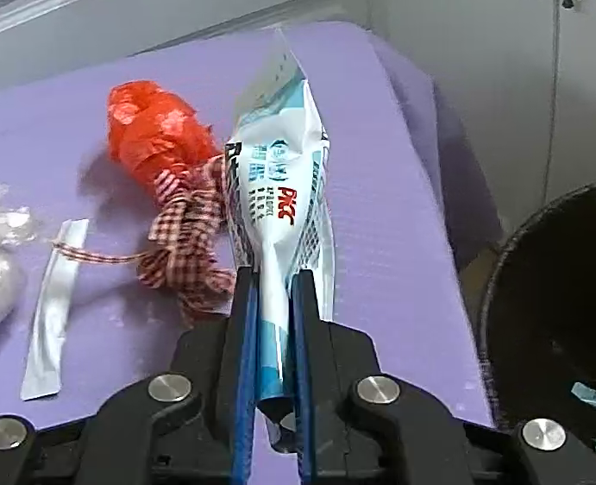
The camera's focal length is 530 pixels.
Question: In this picture, how far from the camera is the point at 333,217?
Answer: approx. 24.0 centimetres

Question: In this picture, how far from the camera is the point at 348,414?
Answer: approx. 8.2 centimetres

Question: In this picture, how far from the camera is the point at 551,261?
Answer: approx. 32.6 centimetres

Question: In this picture, how far from the camera is the point at 57,361?
Answer: approx. 19.3 centimetres

Question: In this picture, how far from the camera is the point at 561,322?
Answer: approx. 35.8 centimetres

